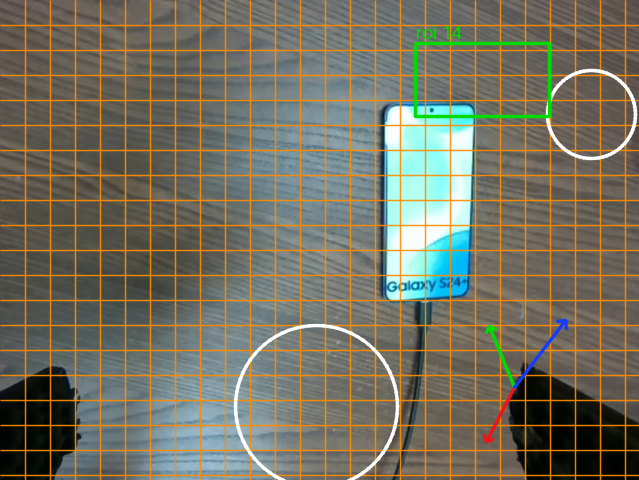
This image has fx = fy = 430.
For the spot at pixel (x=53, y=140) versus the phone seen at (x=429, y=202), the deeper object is the phone seen at (x=429, y=202).
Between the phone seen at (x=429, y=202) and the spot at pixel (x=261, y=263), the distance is 14.2cm.
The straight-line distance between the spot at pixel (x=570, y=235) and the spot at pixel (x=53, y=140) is 42.9cm.
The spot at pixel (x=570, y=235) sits 40.2cm from the camera.
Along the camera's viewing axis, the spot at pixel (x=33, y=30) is 27.4cm out.
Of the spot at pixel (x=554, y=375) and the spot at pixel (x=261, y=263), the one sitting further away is the spot at pixel (x=554, y=375).
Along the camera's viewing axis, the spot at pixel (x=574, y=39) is 37.2cm out.
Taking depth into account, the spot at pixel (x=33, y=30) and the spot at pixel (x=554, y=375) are 51.4cm apart.
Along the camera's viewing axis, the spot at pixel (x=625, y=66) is 38.7cm out.
